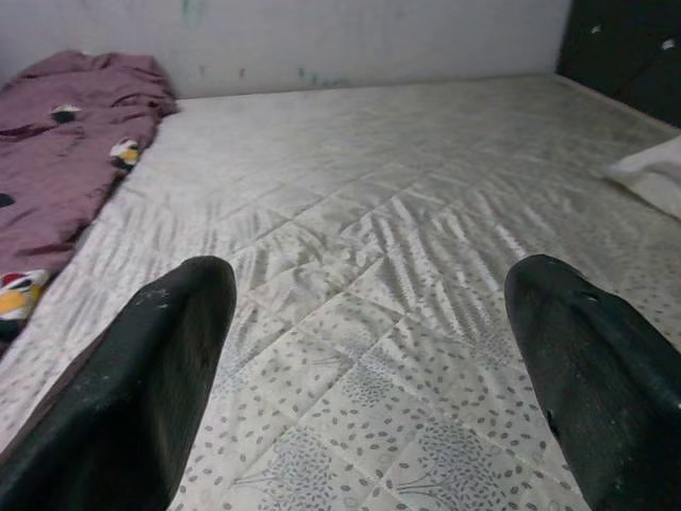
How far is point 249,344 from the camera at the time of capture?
0.520 meters

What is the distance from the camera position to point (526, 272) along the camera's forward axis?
0.313ft

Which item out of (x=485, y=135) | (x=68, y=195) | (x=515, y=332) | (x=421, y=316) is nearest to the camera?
(x=515, y=332)

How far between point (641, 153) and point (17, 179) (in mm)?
1189

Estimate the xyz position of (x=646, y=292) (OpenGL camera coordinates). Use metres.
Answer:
(0.398, -0.047, -0.565)

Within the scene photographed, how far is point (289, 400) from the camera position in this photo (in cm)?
45.4

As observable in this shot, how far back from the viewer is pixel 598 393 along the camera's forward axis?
6.8cm

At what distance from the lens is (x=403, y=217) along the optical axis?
736mm

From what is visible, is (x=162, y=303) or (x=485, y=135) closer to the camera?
(x=162, y=303)

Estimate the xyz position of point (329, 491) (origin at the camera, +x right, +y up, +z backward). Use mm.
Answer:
(-12, -206, -377)

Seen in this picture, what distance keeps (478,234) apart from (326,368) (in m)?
0.348

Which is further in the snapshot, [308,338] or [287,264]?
[287,264]

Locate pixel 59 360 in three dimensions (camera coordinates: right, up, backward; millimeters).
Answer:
(-338, -124, -511)

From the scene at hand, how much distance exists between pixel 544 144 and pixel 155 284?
3.419ft

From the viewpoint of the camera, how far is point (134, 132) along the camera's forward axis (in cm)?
104.1

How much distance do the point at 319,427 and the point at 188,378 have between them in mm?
380

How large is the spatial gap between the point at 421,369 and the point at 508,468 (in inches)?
5.03

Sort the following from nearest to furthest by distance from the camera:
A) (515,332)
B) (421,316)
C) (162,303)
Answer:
(162,303)
(515,332)
(421,316)

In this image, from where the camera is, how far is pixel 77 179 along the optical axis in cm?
85.8

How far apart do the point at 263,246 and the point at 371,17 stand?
957mm

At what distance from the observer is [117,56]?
1.256 metres

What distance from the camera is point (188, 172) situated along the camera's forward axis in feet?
2.988

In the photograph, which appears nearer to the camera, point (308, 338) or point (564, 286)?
point (564, 286)
